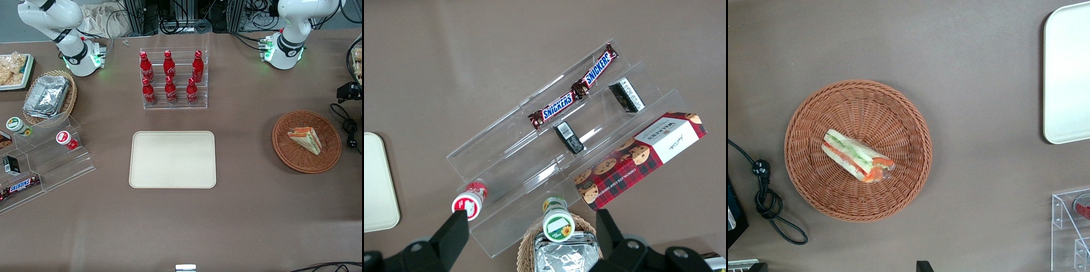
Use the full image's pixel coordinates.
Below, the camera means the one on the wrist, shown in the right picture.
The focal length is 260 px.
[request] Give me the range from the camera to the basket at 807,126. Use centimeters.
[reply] approximately 52.8 centimeters
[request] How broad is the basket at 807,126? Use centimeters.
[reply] approximately 29.3 centimeters
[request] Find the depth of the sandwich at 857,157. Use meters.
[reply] approximately 0.463 meters
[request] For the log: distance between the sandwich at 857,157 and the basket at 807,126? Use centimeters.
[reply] approximately 14.2 centimeters
